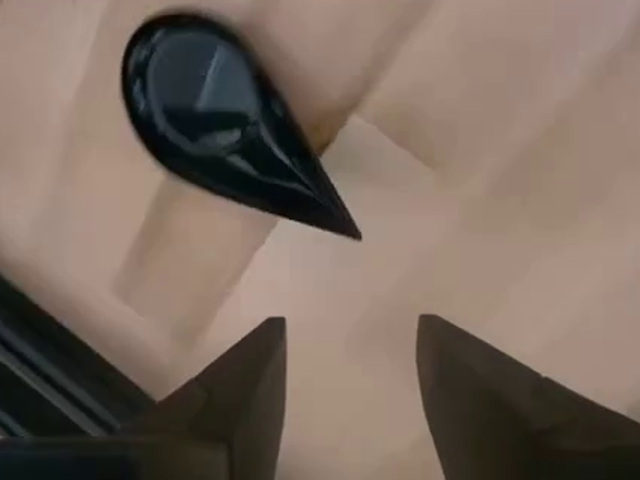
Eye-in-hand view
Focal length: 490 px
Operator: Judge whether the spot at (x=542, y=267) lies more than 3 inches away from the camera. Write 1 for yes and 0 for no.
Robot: 1
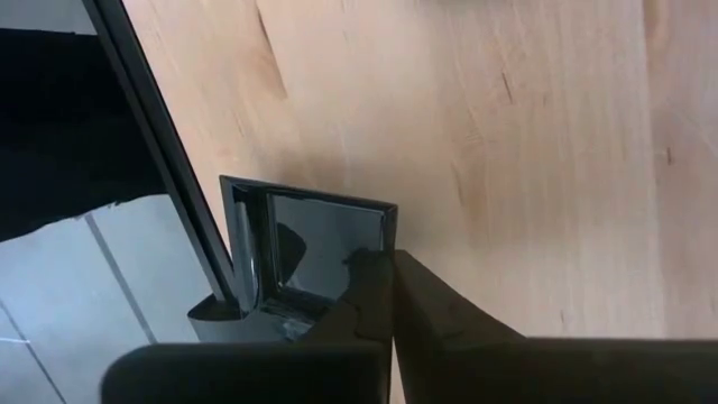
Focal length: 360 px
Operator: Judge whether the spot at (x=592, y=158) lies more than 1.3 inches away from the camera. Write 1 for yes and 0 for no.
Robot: 1
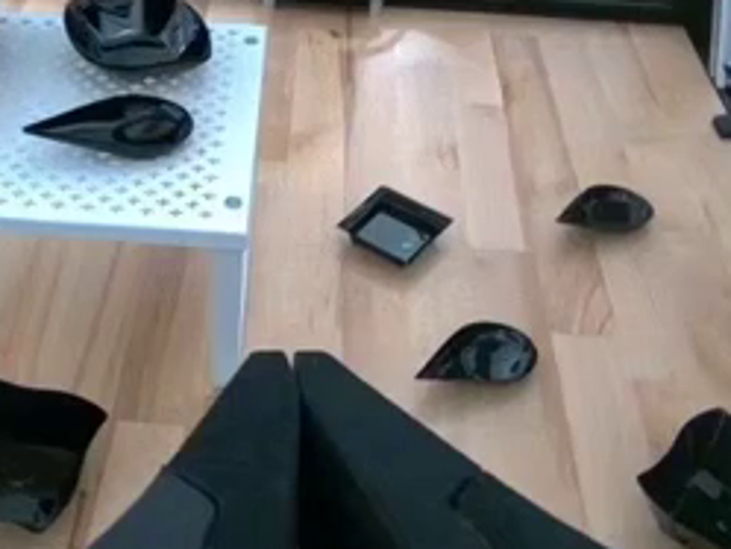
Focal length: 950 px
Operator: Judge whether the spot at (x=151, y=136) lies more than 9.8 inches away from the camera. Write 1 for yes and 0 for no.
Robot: 1
